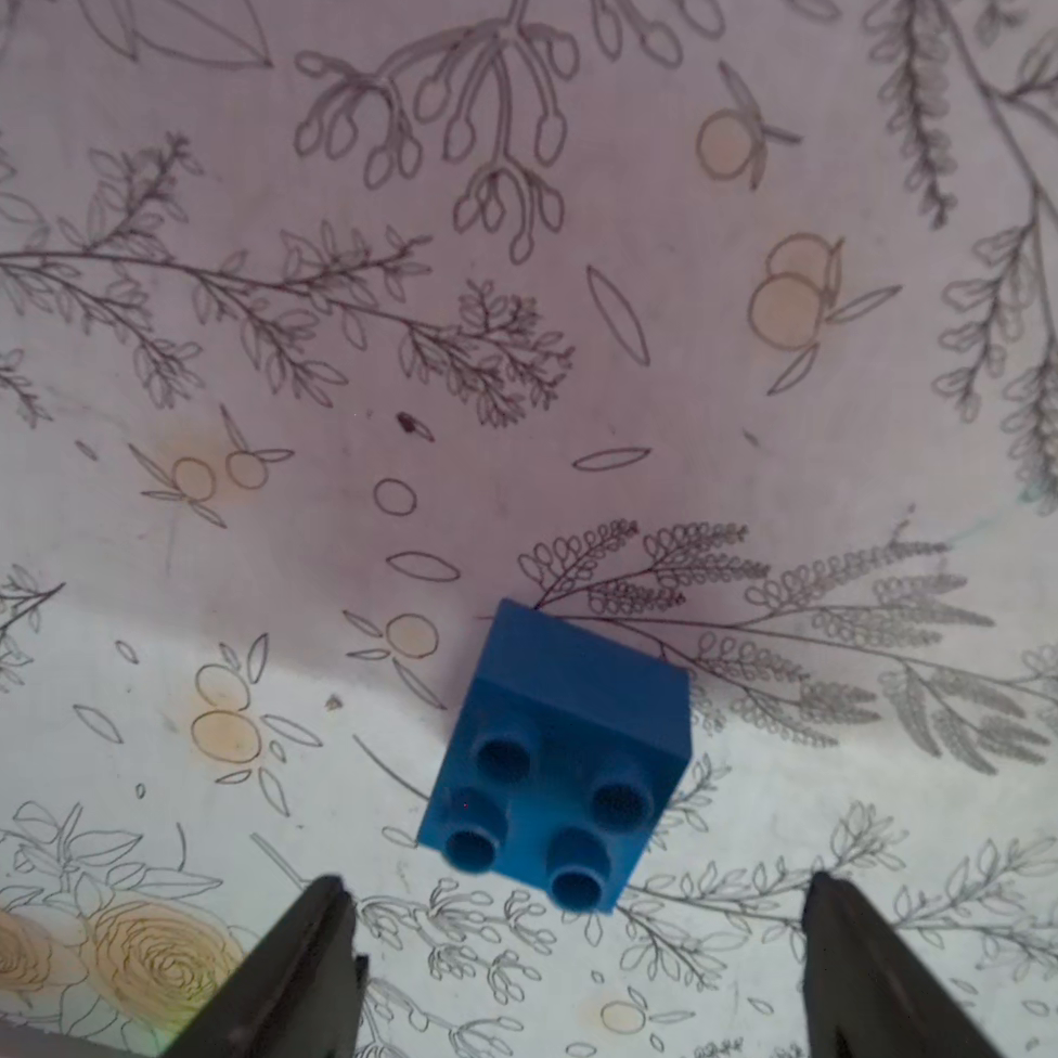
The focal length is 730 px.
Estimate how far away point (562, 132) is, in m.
0.082
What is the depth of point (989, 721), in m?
0.105
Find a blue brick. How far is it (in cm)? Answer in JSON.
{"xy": [568, 744], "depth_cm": 9.5}
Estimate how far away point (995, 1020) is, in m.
0.128
